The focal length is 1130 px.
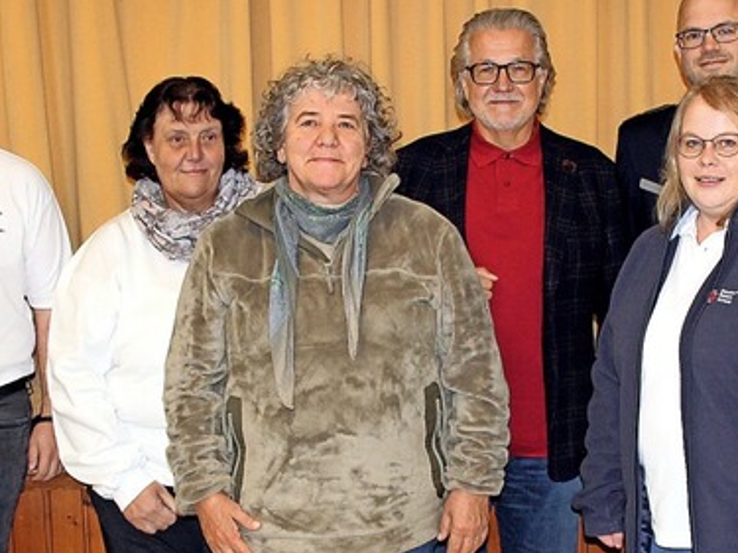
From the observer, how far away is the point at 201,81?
2497mm

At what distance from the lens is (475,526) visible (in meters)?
2.10

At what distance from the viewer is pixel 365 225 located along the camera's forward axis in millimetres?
2064

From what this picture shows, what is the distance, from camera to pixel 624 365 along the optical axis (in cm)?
208

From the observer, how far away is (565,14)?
379 cm

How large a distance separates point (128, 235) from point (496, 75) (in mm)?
867

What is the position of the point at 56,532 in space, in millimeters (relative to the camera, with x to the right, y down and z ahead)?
(-876, 718, 3236)

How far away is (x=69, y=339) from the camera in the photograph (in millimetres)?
2376

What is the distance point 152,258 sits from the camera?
7.86ft

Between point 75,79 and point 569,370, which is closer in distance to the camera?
point 569,370

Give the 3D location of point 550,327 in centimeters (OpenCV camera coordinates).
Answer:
(39, 11, 244)

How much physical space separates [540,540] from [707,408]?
2.42 feet

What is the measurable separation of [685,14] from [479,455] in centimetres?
126

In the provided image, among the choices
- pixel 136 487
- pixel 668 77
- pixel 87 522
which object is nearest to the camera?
pixel 136 487

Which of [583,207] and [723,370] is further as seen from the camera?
[583,207]

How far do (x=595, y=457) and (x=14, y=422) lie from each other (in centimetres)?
144

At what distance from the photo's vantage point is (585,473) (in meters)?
2.22

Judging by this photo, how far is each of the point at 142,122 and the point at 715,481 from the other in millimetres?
1393

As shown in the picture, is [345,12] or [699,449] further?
[345,12]

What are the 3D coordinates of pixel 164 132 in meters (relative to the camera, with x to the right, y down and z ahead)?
(-0.43, -0.30, 2.43)

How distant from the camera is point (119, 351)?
2.38 meters

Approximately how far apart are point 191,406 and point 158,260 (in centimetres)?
45

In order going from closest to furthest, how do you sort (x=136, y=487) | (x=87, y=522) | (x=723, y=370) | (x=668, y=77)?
1. (x=723, y=370)
2. (x=136, y=487)
3. (x=87, y=522)
4. (x=668, y=77)
